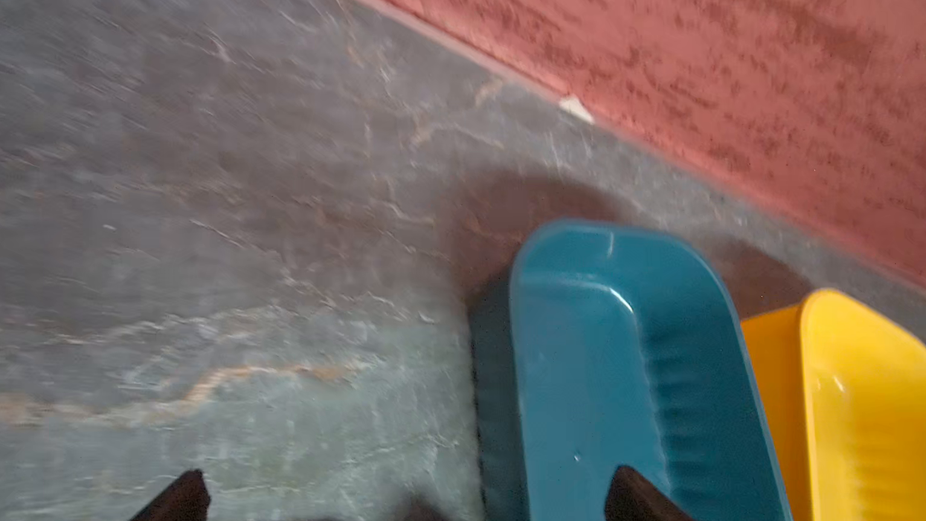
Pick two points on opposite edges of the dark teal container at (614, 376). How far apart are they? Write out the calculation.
True span ≈ 16.9 cm
Edge pixels: (480, 437), (763, 413)
Span in pixels = √((763 − 480)² + (437 − 413)²) = 284 px
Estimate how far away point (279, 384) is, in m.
0.215
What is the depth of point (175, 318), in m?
0.208
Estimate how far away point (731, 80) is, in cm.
33.2
